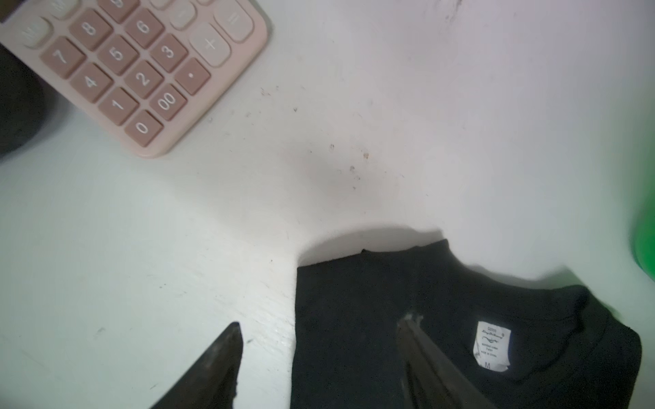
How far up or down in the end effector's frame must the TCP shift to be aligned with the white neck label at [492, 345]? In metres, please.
down 0.102 metres
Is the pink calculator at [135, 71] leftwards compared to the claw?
yes
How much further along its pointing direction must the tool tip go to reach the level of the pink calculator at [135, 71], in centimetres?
9.4 centimetres
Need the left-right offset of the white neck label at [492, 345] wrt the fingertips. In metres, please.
right 0.144 metres
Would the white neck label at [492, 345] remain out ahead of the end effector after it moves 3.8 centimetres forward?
yes
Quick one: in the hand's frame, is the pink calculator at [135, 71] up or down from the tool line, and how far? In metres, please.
up 0.092 metres
